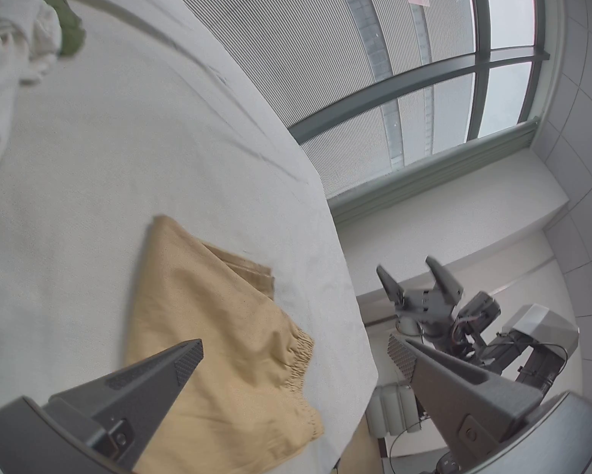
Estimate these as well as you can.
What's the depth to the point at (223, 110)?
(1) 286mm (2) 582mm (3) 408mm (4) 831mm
(3)
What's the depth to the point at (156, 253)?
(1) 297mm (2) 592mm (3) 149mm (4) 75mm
(3)
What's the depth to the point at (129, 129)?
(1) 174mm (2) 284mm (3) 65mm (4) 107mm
(1)
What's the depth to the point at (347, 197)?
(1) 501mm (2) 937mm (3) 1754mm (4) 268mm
(3)
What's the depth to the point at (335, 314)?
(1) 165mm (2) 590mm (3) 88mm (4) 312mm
(2)
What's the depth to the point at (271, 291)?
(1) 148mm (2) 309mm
(2)
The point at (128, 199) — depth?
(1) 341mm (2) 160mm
(2)
